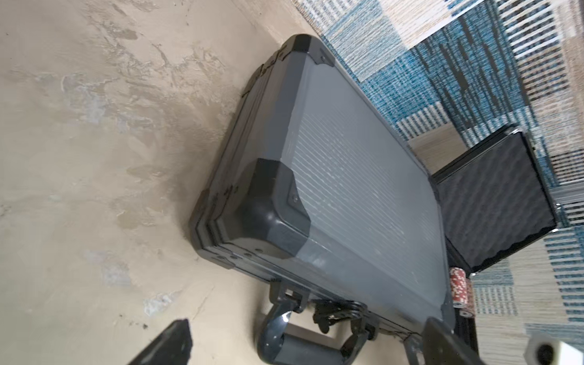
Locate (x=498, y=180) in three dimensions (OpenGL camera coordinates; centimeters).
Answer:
(38.5, 0.4, -47.0)

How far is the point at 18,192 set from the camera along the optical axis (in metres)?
0.171

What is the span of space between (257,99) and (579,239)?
0.845 metres

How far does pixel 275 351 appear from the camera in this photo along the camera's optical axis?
23.7cm

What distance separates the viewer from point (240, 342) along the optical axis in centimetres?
23.7

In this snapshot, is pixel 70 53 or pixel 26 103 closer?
pixel 26 103

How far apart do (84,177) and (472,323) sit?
2.275ft

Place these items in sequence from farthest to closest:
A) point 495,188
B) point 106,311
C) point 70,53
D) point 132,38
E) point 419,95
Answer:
point 419,95
point 495,188
point 132,38
point 70,53
point 106,311

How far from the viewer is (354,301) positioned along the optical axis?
24.1 cm

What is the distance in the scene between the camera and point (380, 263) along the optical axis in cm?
23.5

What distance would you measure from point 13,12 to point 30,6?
1.2 cm

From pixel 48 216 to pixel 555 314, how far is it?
2.965 ft

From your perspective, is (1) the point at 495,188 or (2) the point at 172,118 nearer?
(2) the point at 172,118

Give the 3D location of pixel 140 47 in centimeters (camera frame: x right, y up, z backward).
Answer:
(-13.6, 11.5, -24.7)

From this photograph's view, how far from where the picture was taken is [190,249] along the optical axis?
0.751 feet

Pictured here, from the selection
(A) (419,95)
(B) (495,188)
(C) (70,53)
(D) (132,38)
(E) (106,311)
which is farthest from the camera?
(A) (419,95)

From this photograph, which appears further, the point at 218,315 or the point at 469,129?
the point at 469,129

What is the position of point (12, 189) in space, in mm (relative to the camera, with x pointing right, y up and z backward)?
(-168, -4, -170)

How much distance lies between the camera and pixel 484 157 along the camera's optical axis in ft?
1.450

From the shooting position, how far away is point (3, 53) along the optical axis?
7.25 inches

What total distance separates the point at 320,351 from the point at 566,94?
0.641 m

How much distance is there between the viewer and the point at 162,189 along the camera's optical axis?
0.227 m

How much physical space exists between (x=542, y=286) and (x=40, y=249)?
0.915 metres
